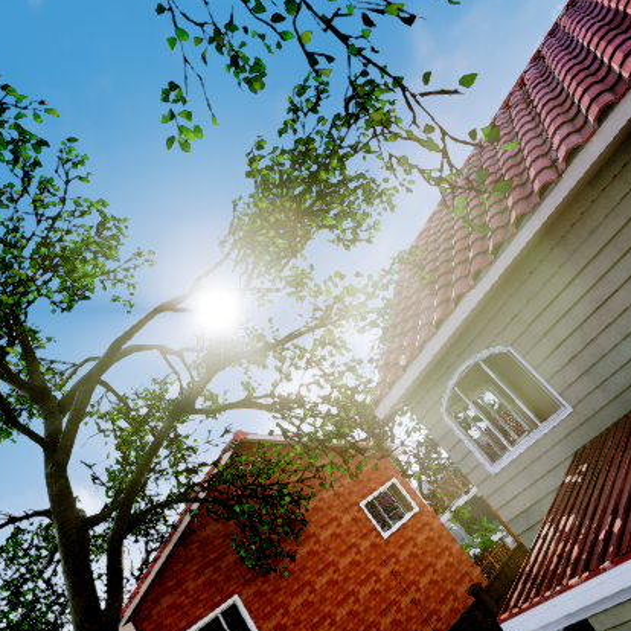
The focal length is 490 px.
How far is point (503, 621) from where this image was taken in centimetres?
470

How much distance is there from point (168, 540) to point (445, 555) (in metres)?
9.25

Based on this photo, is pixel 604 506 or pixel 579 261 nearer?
pixel 604 506

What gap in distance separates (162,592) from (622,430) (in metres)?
11.9

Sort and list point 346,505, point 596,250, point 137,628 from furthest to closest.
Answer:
point 346,505, point 137,628, point 596,250

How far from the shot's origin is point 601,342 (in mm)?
6413

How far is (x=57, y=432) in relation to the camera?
12.2 m

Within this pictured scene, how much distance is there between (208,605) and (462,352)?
33.0ft

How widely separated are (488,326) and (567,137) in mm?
2992

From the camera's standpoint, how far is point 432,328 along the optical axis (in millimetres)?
8031

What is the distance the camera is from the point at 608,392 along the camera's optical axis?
6476mm

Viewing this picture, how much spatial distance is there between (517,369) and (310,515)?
874cm

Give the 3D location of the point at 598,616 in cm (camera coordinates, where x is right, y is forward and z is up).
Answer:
(443, 731, -470)

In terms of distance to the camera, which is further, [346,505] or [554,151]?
[346,505]

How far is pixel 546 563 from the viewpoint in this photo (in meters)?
4.82

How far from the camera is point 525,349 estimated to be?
7.24 m

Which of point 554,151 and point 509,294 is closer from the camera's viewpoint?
point 554,151

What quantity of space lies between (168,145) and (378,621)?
14.1 metres

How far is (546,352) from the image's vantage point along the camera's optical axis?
23.0 ft

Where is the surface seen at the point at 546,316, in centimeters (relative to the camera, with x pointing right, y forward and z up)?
(340, 690, -1)

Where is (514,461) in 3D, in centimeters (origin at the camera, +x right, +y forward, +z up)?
(330, 781, -239)

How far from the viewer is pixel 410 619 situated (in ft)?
48.1

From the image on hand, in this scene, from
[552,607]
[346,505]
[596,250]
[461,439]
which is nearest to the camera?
[552,607]
